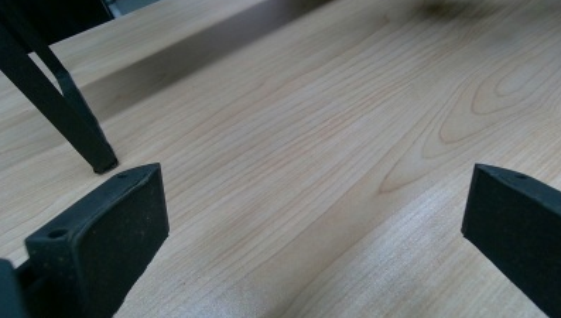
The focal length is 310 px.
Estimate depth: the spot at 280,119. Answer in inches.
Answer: about 7.6 inches
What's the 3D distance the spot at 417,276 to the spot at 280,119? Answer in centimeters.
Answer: about 11.7 centimeters
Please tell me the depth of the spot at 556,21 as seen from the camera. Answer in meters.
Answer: about 0.209 meters
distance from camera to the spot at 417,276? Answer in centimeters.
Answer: about 11.2 centimeters
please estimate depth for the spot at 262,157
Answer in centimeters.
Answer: about 17.2 centimeters
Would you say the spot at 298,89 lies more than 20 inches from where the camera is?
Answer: nope
